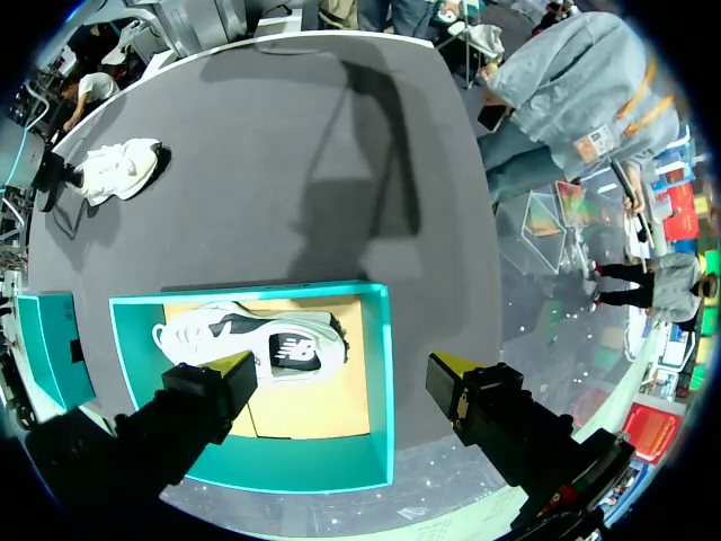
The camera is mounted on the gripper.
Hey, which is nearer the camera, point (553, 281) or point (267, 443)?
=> point (267, 443)
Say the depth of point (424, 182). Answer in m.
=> 0.39 metres
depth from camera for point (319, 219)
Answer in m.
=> 0.37 metres
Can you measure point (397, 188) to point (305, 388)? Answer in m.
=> 0.37 metres
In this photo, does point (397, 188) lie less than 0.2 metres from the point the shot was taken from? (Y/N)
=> N
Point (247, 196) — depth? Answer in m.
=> 0.36 metres
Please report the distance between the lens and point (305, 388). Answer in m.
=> 0.36 metres
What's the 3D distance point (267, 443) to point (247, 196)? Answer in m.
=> 0.44 metres
